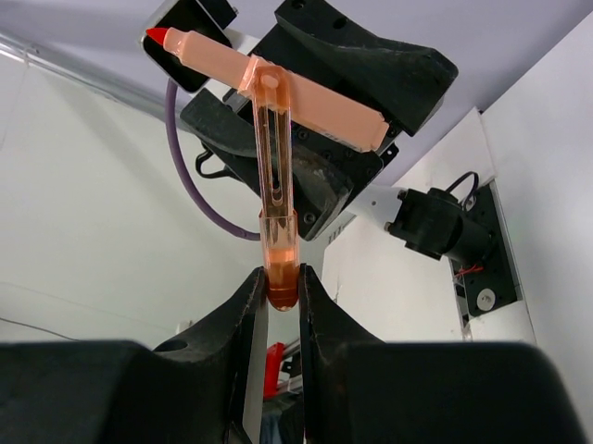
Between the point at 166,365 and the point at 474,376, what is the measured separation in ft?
0.105

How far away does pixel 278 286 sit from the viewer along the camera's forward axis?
134mm

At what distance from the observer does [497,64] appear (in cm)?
60.4

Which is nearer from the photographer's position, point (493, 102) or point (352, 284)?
point (493, 102)

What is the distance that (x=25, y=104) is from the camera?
731 millimetres

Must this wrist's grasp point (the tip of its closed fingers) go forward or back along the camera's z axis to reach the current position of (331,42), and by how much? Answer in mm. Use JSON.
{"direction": "forward", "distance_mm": 28}

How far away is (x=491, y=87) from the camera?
0.635m

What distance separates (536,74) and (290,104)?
0.594 metres

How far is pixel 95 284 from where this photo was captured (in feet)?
3.602

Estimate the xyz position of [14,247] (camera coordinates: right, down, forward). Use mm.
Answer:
(-780, 62, 994)

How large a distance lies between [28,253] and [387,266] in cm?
97.4

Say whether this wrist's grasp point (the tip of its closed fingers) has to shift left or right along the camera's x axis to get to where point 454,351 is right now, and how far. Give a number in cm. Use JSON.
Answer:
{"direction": "right", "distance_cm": 1.9}

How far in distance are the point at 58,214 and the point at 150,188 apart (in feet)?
0.859

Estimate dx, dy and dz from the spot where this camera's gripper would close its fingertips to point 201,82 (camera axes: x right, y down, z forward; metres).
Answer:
(-0.056, -0.109, 0.082)

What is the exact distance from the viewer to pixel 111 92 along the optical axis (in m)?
0.693

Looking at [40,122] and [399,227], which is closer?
[399,227]

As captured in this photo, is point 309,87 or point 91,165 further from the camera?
point 91,165

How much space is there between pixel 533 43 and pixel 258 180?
598 mm

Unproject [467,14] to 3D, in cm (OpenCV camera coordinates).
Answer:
(25.7, -32.1, 55.1)

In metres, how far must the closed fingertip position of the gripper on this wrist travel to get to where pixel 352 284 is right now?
0.758

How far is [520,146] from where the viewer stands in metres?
0.528

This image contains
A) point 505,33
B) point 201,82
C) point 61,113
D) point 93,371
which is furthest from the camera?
point 61,113

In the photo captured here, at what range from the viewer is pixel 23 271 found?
105.7 centimetres

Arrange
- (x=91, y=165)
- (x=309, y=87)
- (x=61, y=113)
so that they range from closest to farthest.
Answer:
(x=309, y=87) < (x=61, y=113) < (x=91, y=165)

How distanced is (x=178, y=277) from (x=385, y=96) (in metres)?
1.023

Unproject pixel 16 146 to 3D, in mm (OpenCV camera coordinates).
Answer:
(-618, -172, 793)

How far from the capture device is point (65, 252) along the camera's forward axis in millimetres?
1011
